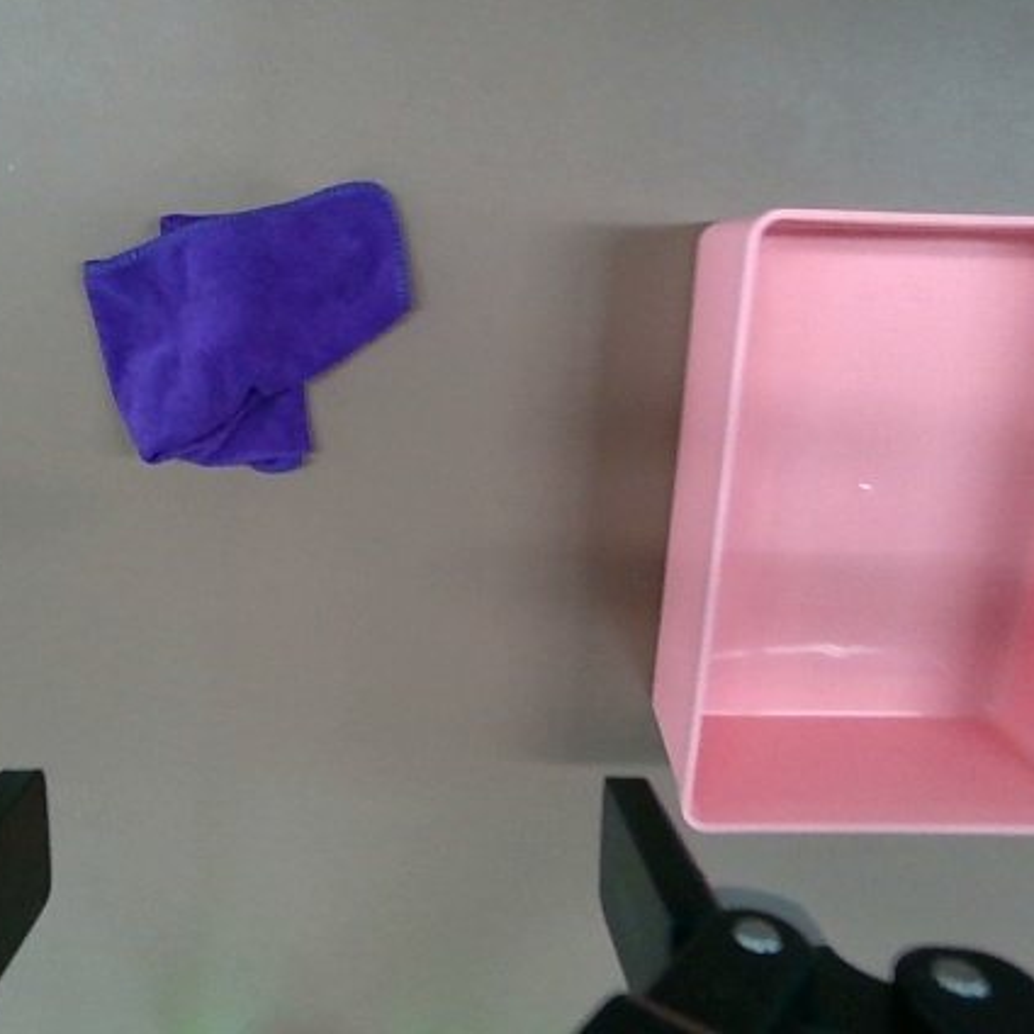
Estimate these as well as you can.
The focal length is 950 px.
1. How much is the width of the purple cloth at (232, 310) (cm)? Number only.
17
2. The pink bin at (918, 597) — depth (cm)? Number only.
57
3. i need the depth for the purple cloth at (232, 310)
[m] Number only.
0.50
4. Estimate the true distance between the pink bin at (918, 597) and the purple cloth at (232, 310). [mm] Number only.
441
